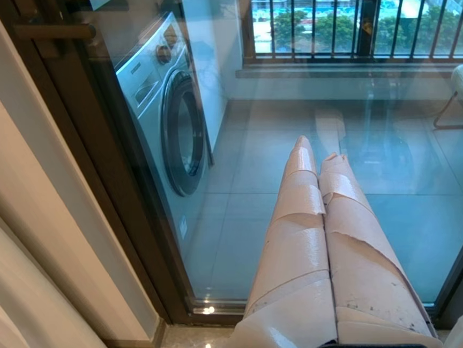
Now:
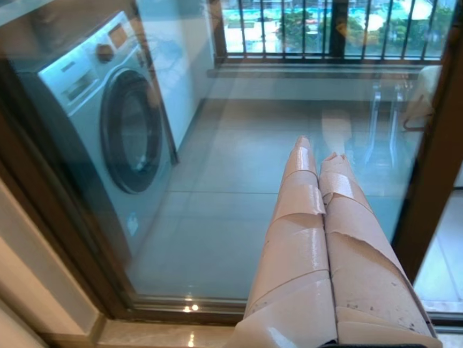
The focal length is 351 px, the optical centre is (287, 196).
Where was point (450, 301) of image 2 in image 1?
out of view
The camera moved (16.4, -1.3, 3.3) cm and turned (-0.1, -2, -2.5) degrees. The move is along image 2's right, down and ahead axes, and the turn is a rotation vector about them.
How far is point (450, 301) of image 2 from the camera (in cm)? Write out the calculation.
Match in image 1: out of view, so can't triangulate
Depth ≈ 142.1 cm
